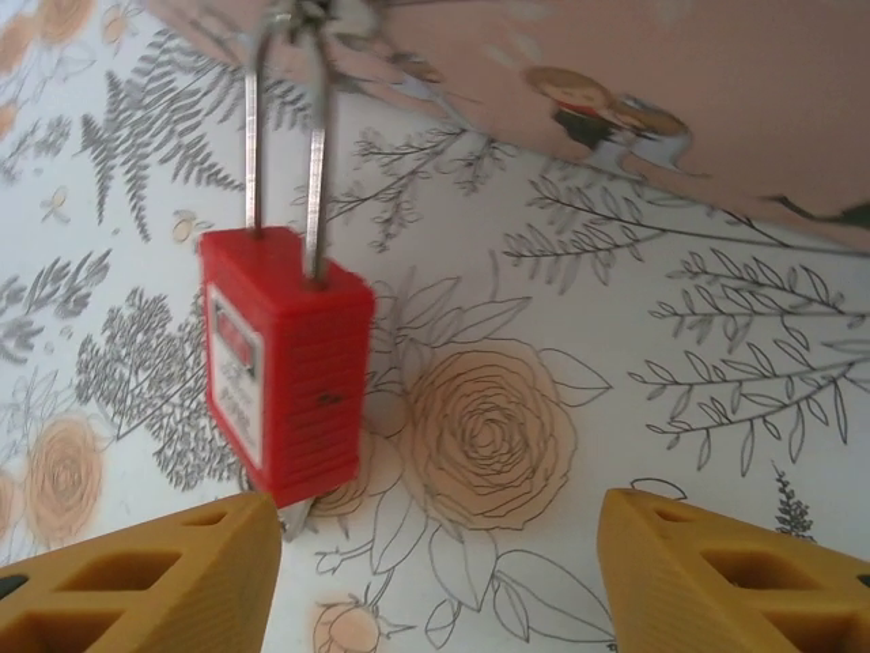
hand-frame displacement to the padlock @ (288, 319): 2.5 centimeters to the left, 3.4 centimeters up and 1.1 centimeters forward.
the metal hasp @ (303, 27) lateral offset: 2.2 centimeters to the left.
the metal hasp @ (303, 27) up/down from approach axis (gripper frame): 7.7 centimeters up.
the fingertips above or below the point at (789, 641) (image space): Above.
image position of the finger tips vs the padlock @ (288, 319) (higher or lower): Lower.
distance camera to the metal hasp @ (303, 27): 8.4 centimeters.
